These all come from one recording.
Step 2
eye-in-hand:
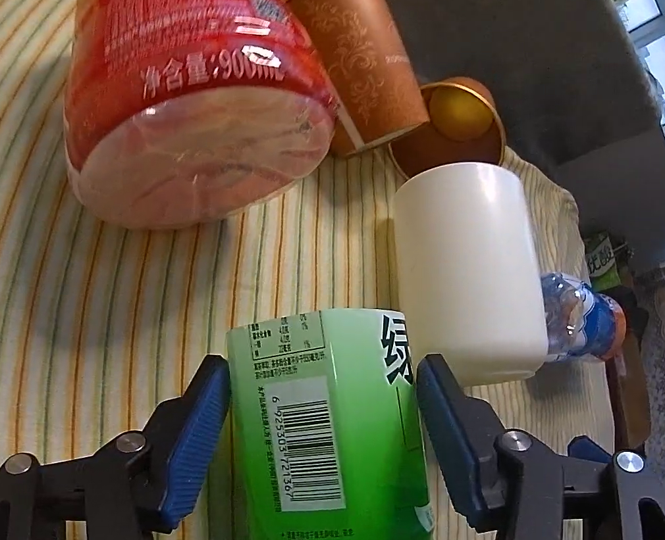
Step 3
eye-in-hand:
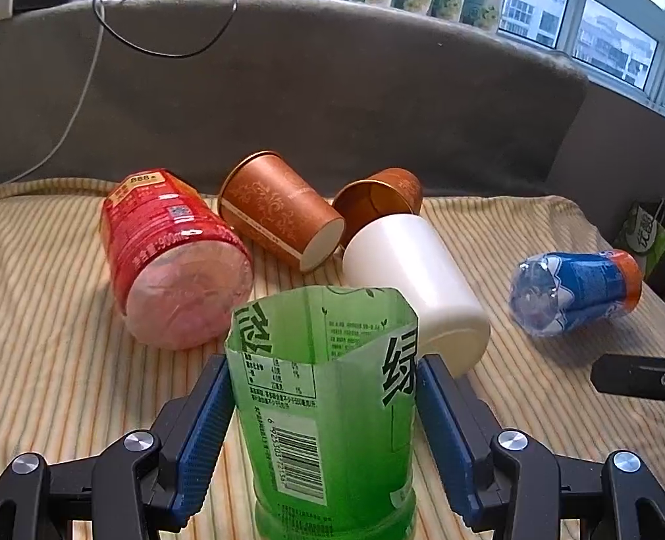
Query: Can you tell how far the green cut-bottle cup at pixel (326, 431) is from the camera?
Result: Close to 3.6in.
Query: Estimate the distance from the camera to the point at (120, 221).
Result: 8.4in from the camera.
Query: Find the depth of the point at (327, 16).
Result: Around 13.5in.
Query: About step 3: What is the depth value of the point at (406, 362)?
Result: Looks like 4.0in.
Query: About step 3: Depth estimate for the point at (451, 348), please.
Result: Looks like 8.3in.
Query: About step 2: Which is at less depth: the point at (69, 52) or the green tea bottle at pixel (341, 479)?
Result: The green tea bottle at pixel (341, 479), I think.
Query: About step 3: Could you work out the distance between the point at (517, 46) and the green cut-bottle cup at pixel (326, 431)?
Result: Roughly 19.9in in a straight line.
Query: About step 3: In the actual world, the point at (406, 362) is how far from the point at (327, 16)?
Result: They're about 14.4in apart.
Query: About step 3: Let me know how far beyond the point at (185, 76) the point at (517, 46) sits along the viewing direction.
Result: About 2.7in further away.
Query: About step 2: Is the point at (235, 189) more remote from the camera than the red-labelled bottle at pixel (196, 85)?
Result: yes
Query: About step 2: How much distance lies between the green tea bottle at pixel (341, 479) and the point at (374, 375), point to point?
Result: Estimated: 1.1in.
